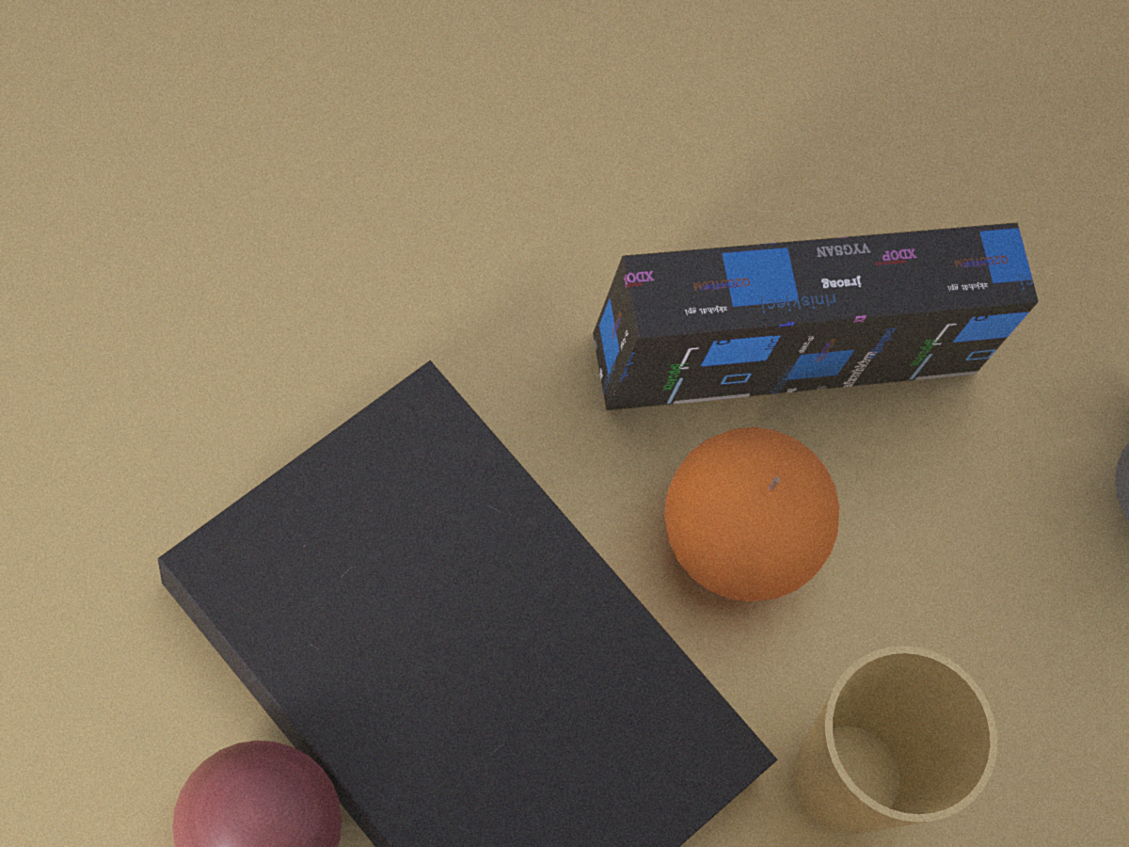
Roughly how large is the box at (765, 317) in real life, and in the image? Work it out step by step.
Physical size ≈ 19.8 cm
Opposite edges: (593, 335), (1034, 291)
Size in the image = √((1034 − 593)² + (335 − 291)²) = 443 px
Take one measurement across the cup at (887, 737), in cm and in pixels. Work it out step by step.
Physical size ≈ 8.6 cm
Opposite edges: (798, 753), (994, 719)
Size in the image = √((994 − 798)² + (753 − 719)²) = 199 px
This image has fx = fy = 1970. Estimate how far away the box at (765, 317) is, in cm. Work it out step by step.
Distance = focal length × physical size ÷ size in the image = 1970 × 19.8 ÷ 443 = 88.0 cm
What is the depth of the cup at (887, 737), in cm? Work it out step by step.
Distance = focal length × physical size ÷ size in the image = 1970 × 8.6 ÷ 199 = 85.1 cm
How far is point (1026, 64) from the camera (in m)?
1.01
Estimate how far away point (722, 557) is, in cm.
82.9
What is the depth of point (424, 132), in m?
0.94
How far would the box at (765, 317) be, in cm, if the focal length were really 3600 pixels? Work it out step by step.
Distance = focal length × physical size ÷ size in the image = 3600 × 19.8 ÷ 443 = 160.9 cm
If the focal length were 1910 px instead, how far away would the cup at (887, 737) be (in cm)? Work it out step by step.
Distance = focal length × physical size ÷ size in the image = 1910 × 8.6 ÷ 199 = 82.5 cm
